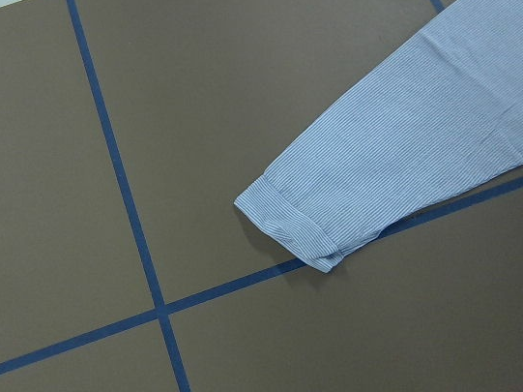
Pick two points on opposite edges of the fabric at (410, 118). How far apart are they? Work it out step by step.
Real span ~ 15.8 cm
Opposite edges: (372, 72), (469, 188)
Span in the image = sqrt((469 - 372)**2 + (188 - 72)**2) = 151 px
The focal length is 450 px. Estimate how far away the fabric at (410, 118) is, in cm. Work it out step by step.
Depth = focal length * real span / span in the image = 450 * 15.8 / 151 = 47.1 cm
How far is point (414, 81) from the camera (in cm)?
48.9
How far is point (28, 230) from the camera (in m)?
0.47
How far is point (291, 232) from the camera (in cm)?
43.2
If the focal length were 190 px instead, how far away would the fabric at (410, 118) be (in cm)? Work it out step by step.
Depth = focal length * real span / span in the image = 190 * 15.8 / 151 = 19.9 cm
